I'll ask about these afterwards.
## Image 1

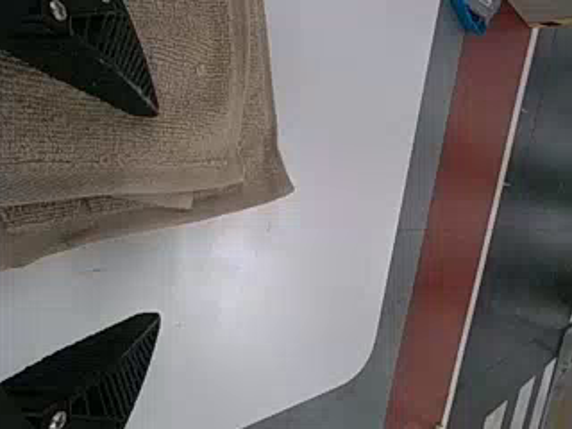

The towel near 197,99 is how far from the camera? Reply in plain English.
It's 0.21 meters away.
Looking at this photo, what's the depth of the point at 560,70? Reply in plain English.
About 2.93 meters.
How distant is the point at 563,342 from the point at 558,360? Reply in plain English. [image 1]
About 0.26 meters, straight-line.
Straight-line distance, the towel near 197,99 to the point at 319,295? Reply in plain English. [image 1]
Estimated: 0.19 meters.
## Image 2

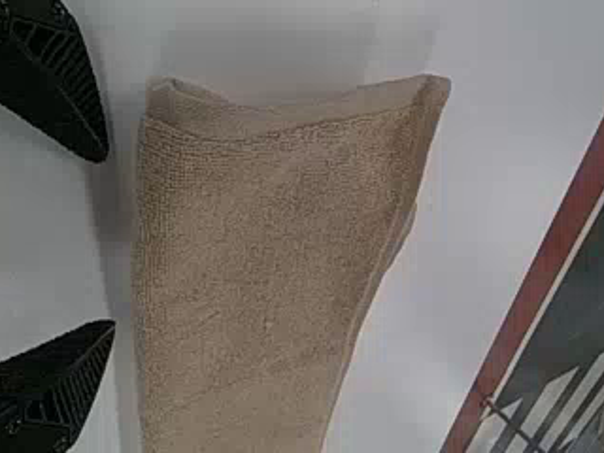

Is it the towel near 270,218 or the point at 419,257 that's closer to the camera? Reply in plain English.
That's the towel near 270,218.
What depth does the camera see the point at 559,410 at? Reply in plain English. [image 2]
4.74 meters or so.
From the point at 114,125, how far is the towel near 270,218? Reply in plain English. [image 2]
Best guess: 0.09 meters.
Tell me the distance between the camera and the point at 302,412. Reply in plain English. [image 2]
Close to 0.33 meters.
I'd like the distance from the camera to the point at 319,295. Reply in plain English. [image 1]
0.33 meters or so.
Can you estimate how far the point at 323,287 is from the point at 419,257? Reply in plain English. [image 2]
They're about 0.10 meters apart.
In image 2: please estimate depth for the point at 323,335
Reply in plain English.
0.30 meters.
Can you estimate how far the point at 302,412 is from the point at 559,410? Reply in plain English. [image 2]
Around 5.59 meters, point to point.
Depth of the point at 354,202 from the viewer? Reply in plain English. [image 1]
It's 0.33 meters away.
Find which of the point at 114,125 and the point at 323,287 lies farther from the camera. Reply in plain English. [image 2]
The point at 323,287 is more distant.
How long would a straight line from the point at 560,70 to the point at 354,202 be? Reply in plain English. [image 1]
Approximately 3.55 meters.
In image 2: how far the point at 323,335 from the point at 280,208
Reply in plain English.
~0.12 meters
